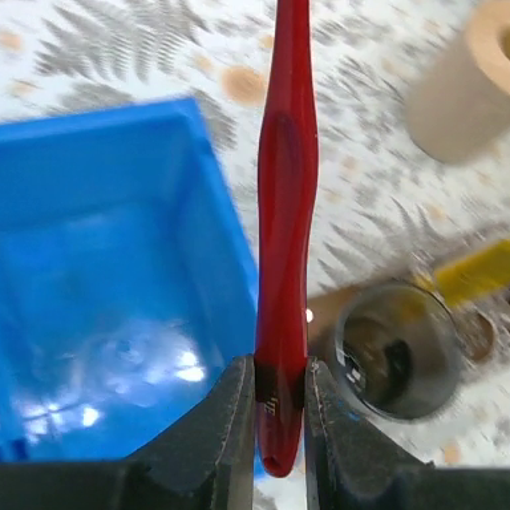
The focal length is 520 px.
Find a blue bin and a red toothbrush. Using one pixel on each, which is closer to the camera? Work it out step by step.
Blue bin: pixel (88, 290), depth ≈ 38.0 cm
Red toothbrush: pixel (288, 129), depth ≈ 10.6 cm
Depths: 10.6 < 38.0
Answer: red toothbrush
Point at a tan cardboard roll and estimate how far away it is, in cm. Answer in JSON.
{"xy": [501, 67], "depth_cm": 42.6}
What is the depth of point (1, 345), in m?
0.261
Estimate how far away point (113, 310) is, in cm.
38.2
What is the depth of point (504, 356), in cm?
35.8
